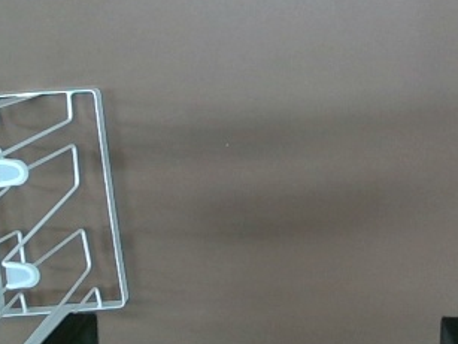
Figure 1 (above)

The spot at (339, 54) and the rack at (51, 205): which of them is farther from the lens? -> The rack at (51, 205).
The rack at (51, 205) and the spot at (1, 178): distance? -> ~16.5 cm.
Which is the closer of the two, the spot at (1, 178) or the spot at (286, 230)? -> The spot at (1, 178).
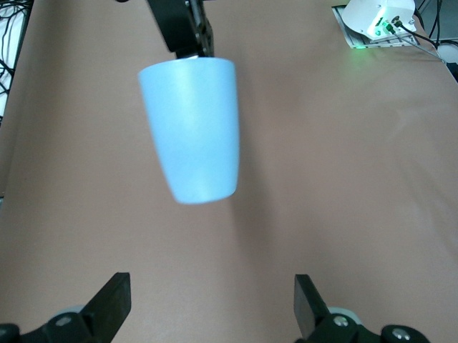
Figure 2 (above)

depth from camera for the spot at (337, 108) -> ~70.6 cm.
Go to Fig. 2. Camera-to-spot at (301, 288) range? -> ~13.3 cm.
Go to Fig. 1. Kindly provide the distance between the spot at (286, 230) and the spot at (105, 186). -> ~18.8 cm.
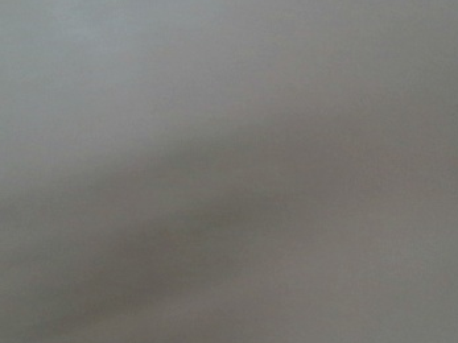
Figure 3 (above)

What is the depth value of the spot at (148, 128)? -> ~50.3 cm.
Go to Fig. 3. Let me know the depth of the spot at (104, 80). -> ~48.7 cm.
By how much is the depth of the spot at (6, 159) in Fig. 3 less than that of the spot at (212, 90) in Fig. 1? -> 8.0 cm.
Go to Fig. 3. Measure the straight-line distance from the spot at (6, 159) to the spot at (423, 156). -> ~43.2 cm.
